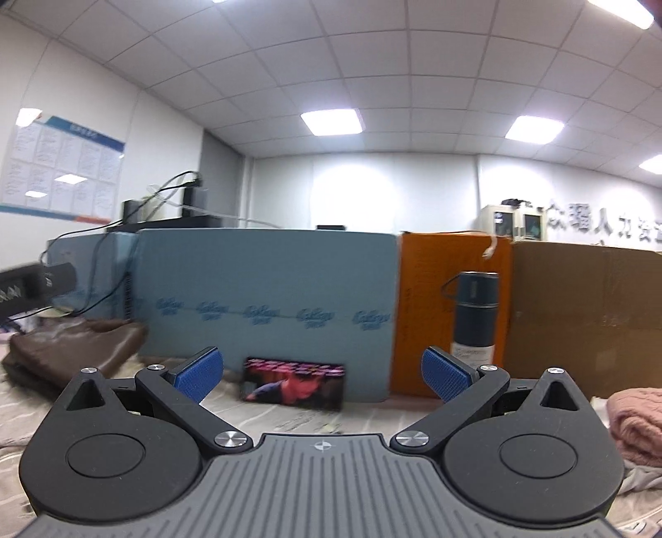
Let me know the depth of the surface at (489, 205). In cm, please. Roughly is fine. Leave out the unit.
315
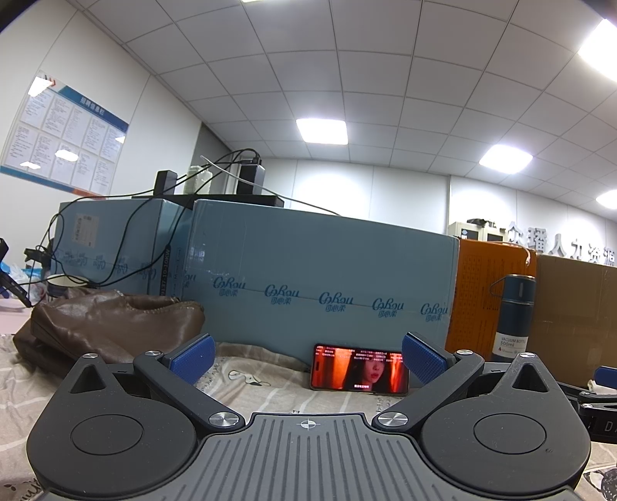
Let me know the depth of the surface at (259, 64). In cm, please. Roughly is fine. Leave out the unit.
206
